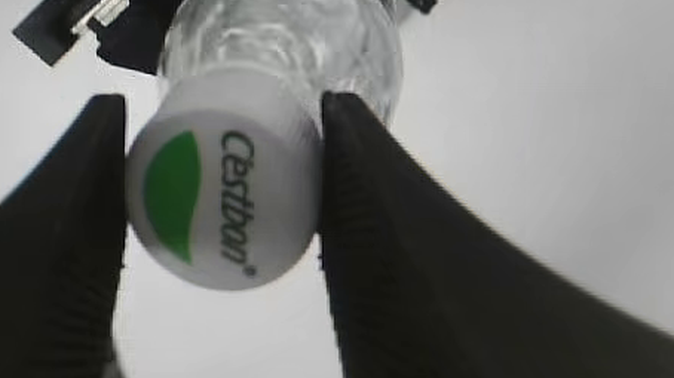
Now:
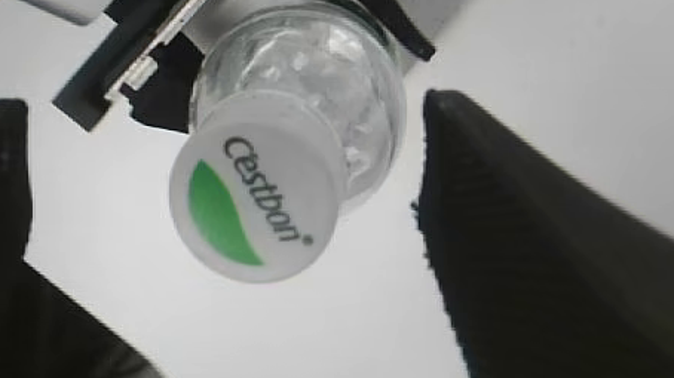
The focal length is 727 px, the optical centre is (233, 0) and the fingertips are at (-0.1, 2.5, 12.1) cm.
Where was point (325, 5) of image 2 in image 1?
out of view
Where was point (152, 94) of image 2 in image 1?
[121, 31]
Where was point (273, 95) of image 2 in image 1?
[252, 70]
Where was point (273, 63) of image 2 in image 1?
[255, 21]
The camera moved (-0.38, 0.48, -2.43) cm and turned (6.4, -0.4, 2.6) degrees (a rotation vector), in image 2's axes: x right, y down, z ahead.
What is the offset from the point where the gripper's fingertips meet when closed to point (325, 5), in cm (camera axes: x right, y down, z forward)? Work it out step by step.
Same point in image 1: out of view, so can't triangulate
Estimated depth ≈ 20.7 cm
Right of the camera = (x - centre x) · depth / focal length = (325 - 233) · 20.7 / 727 = 2.6 cm
Down from the camera = (y - centre y) · depth / focal length = (5 - 0) · 20.7 / 727 = 0.1 cm
Offset = (right, down, depth) - fingertips = (2.6, 0.1, 20.7) - (-0.1, 2.5, 12.1) = (2.7, -2.4, 8.6) cm
Between the fingers? no
